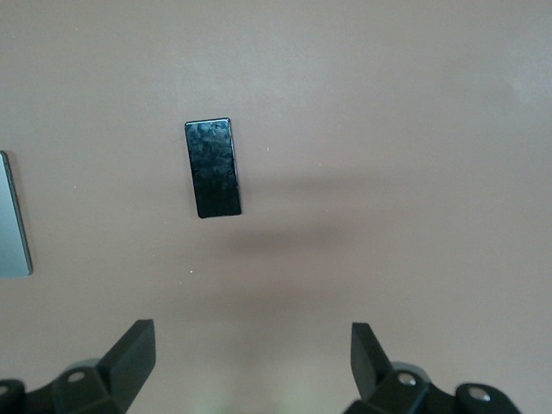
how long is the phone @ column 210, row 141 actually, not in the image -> About 15.5 centimetres.
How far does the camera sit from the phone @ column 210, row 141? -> About 53.0 centimetres.
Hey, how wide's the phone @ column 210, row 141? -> About 7.1 centimetres.
